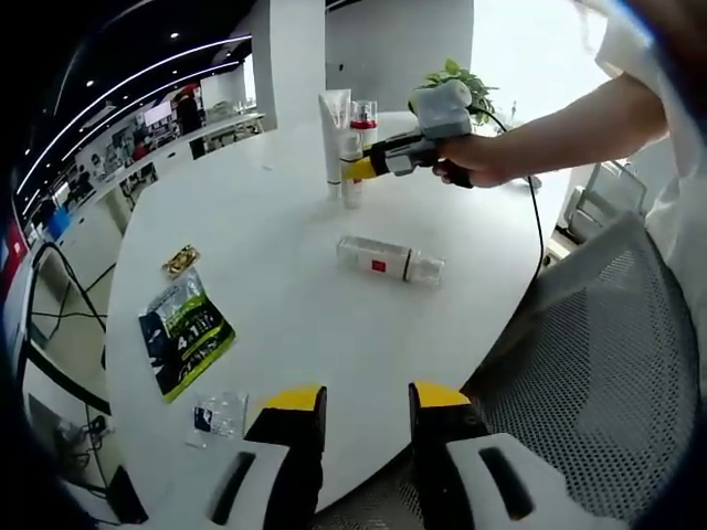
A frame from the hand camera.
The white bottle at (399, 262) is roughly 33mm across.
The nearer to the camera, of the small gold packet at (185, 258) and the green packet at (188, 334), is the green packet.
The span of the white bottle at (399, 262) along its longest direction is 118mm.
